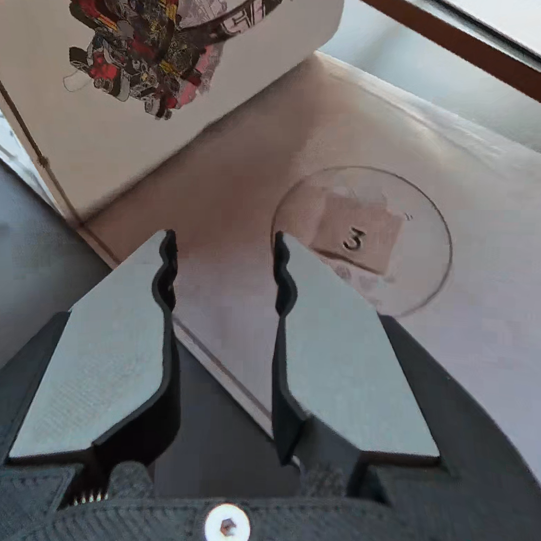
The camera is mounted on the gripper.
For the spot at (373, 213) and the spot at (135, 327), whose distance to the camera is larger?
spot at (373, 213)
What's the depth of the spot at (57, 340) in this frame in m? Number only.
0.079
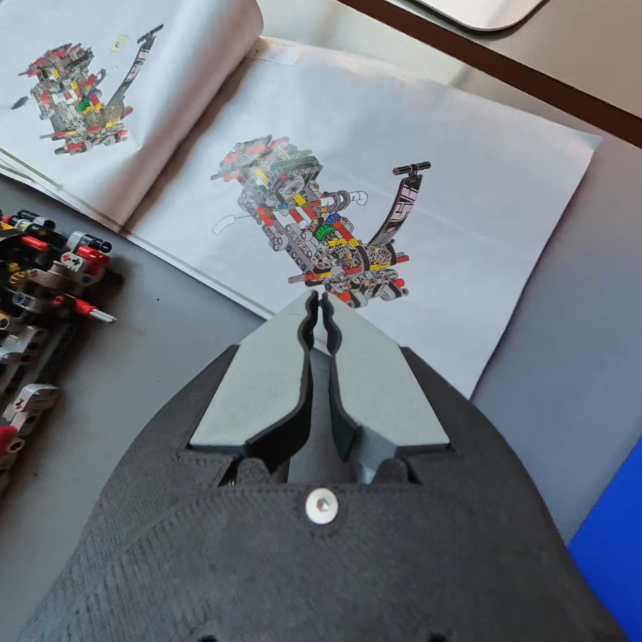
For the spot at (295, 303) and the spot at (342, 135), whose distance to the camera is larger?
spot at (342, 135)
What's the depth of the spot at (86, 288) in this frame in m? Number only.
0.187
